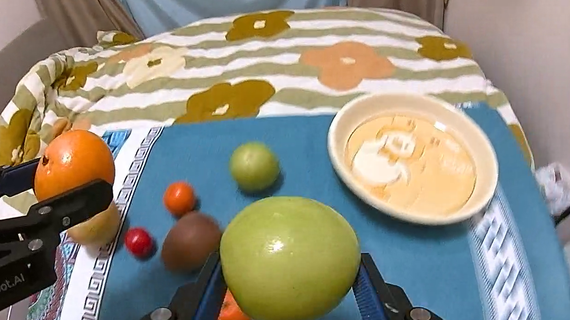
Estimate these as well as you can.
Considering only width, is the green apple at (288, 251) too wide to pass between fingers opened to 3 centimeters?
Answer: yes
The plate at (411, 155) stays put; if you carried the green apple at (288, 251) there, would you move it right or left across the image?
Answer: right
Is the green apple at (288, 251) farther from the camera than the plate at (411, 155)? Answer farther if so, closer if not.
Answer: closer
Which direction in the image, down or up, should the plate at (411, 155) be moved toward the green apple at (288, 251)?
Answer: down
